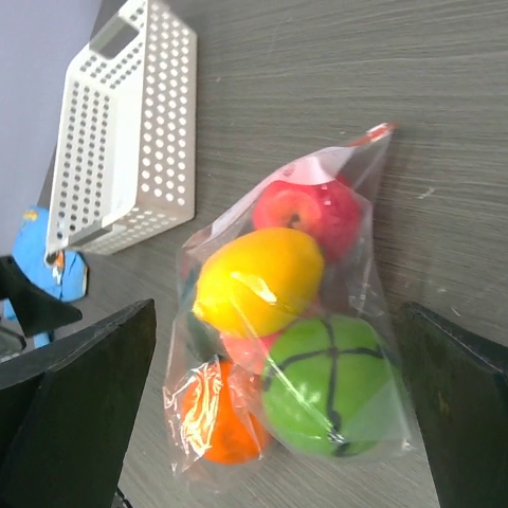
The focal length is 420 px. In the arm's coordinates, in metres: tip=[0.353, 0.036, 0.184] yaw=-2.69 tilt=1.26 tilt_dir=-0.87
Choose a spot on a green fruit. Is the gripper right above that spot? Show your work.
Green fruit: pixel (330, 397)
Spot straight below the gripper: (433, 344)
Error right in the picture: about -0.025 m
Error up in the picture: about -0.032 m
Picture right, in the arm's axes = (cos(yaw), sin(yaw)) = (cos(-2.69), sin(-2.69)) = (-0.900, -0.436)
Picture up, in the arm's axes = (-sin(yaw), cos(yaw)) = (0.436, -0.900)
Move = error right * picture right + error up * picture up = -0.025 * (-0.900, -0.436) + (-0.032) * (0.436, -0.900) = (0.009, 0.040) m
Target = tip + move = (0.353, 0.036) + (0.009, 0.040) = (0.362, 0.076) m
Distance to move = sqrt(0.009^2 + 0.040^2) = 0.041 m
Lined up (within 0.02 m)? 0.041 >= 0.02, so no
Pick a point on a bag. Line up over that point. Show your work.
Bag: pixel (283, 354)
Spot straight below the gripper: (433, 344)
Error right in the picture: about -0.051 m
Error up in the picture: about -0.010 m
Picture right, in the arm's axes = (cos(yaw), sin(yaw)) = (cos(-2.69), sin(-2.69)) = (-0.900, -0.436)
Picture up, in the arm's axes = (-sin(yaw), cos(yaw)) = (0.436, -0.900)
Move = error right * picture right + error up * picture up = -0.051 * (-0.900, -0.436) + (-0.010) * (0.436, -0.900) = (0.042, 0.031) m
Target = tip + move = (0.353, 0.036) + (0.042, 0.031) = (0.395, 0.067) m
Distance to move = sqrt(0.042^2 + 0.031^2) = 0.052 m
Lined up already (within 0.02 m)? 0.052 >= 0.02, so no
